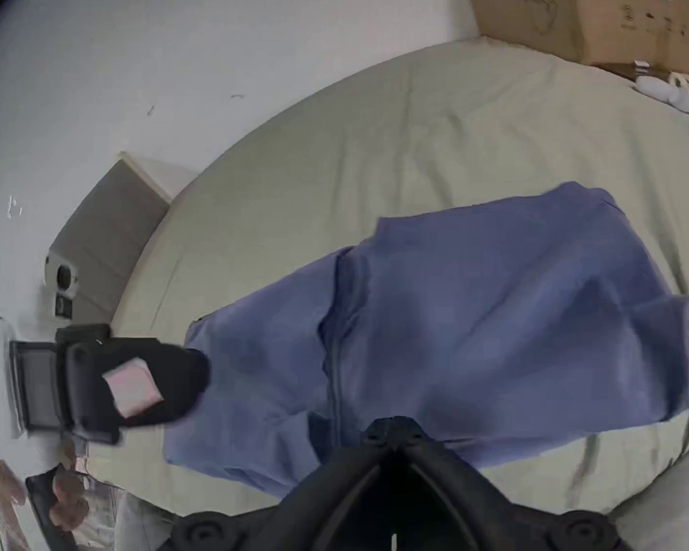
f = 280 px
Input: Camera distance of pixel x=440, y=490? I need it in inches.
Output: About 2.1 in
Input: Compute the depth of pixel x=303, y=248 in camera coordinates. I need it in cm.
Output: About 29.6 cm
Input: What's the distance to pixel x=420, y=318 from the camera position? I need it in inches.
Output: About 5.7 in
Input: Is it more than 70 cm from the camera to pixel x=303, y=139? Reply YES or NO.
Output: NO
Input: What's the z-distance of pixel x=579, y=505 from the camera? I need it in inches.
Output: About 2.6 in
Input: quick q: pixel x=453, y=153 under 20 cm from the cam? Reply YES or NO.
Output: NO
